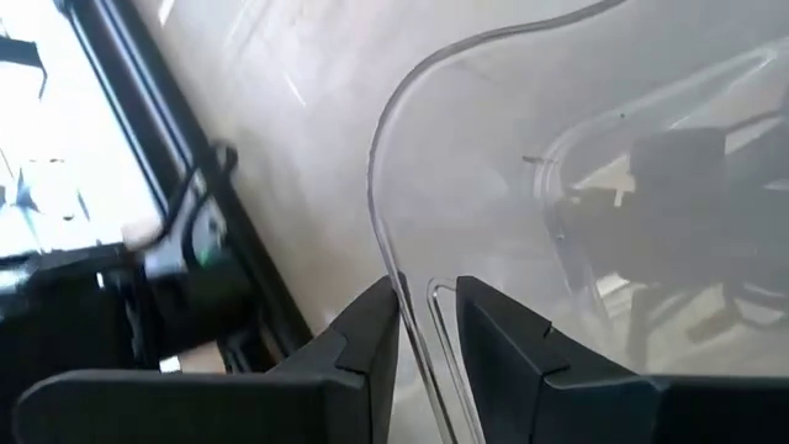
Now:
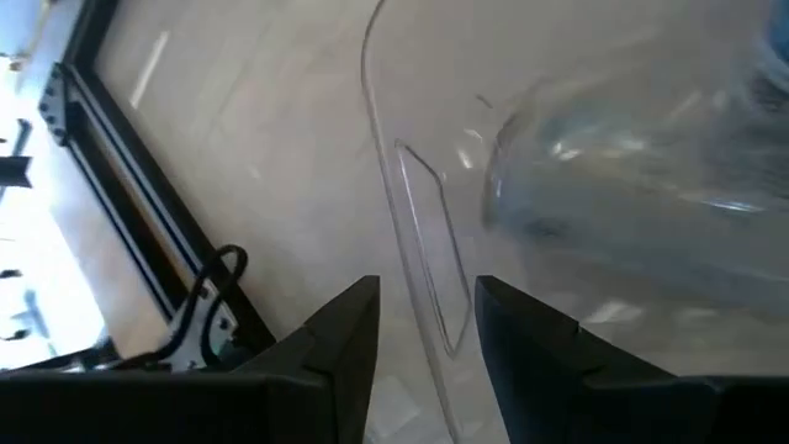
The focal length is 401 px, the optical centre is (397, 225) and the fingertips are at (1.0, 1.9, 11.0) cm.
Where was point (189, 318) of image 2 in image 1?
[177, 212]
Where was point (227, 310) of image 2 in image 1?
[216, 209]
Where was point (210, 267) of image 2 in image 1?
[200, 157]
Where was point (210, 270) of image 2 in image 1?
[200, 161]
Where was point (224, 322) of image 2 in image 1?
[213, 223]
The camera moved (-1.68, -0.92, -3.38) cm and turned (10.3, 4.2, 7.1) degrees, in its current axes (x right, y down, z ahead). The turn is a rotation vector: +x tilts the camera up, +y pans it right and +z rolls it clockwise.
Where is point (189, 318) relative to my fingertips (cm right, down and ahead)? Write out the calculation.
In image 1: (177, 212)
Lens distortion: small
With the camera's turn undone = (177, 212) rotated by (-10.3, -4.2, -7.1) degrees = (138, 317)
Disparity in x = 138 - 189 = -51 px
Pixels from centre = 138 - 397 = -259 px
Depth = (focal length × move right - pixels from centre × move ahead) / disparity = (401 × (-1.68) - (-259) × (-3.38)) / (-51) = (-673.68 - 875.42) / (-51) = -1549.1 / (-51) = 30.4 cm
Right of the camera = (x - centre x) × depth / focal length = (189 - 397) × 30.4 / 401 = -15.8 cm
Down from the camera = (y - centre y) × depth / focal length = (318 - 225) × 30.4 / 401 = 7.1 cm
Offset = (right, down, depth) - fingertips = (-15.8, 7.1, 30.4) - (1.0, 1.9, 11.0) = (-16.8, 5.2, 19.4) cm
Between the fingers? no
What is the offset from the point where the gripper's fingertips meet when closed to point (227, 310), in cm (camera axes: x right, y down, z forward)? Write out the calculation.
In image 1: (216, 209)
Lens distortion: small
With the camera's turn undone = (216, 209) rotated by (-10.3, -4.2, -7.1) degrees = (180, 308)
Disparity in x = 180 - 227 = -47 px
Pixels from centre = 180 - 397 = -217 px
Depth = (focal length × move right - pixels from centre × move ahead) / disparity = (401 × (-1.68) - (-217) × (-3.38)) / (-47) = (-673.68 - 733.46) / (-47) = -1407.14 / (-47) = 29.9 cm
Right of the camera = (x - centre x) × depth / focal length = (227 - 397) × 29.9 / 401 = -12.7 cm
Down from the camera = (y - centre y) × depth / focal length = (310 - 225) × 29.9 / 401 = 6.3 cm
Offset = (right, down, depth) - fingertips = (-12.7, 6.3, 29.9) - (1.0, 1.9, 11.0) = (-13.7, 4.4, 18.9) cm
Between the fingers? no
